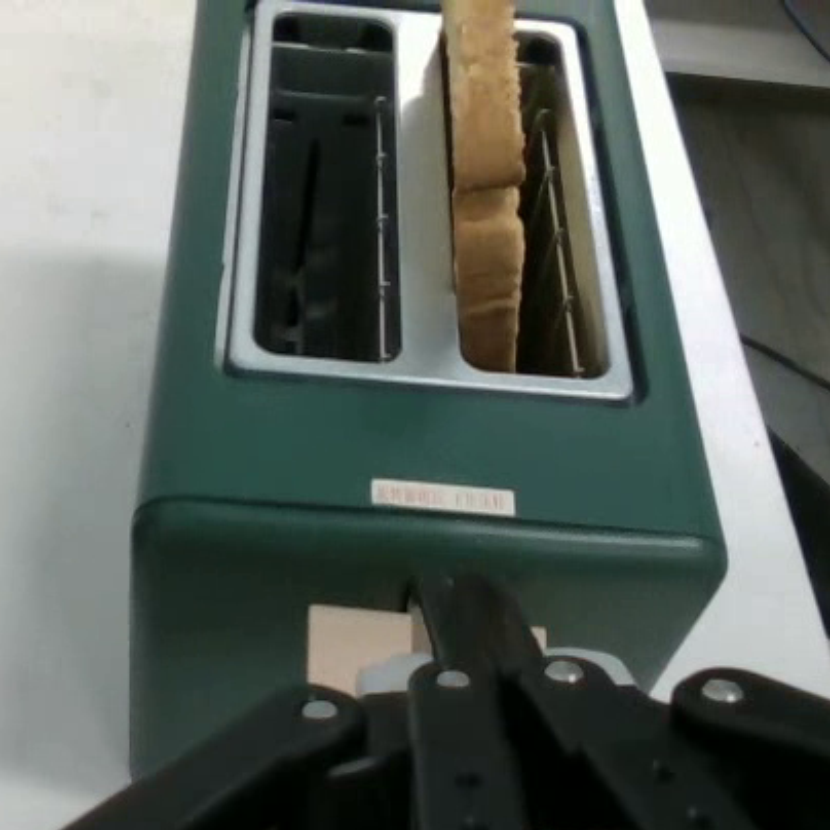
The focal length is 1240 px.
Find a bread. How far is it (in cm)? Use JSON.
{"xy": [485, 124], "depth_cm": 24.3}
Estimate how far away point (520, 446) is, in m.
0.24
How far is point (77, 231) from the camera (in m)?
0.50
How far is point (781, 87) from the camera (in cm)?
173.8
